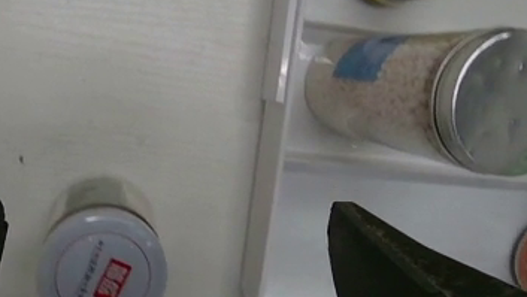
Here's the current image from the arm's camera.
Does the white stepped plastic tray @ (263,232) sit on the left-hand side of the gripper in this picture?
No.

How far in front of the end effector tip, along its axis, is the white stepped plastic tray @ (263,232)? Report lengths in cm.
10.0

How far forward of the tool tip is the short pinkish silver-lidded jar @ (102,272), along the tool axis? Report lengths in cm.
4.5

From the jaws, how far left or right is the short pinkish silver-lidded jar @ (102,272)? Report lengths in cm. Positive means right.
-3.3

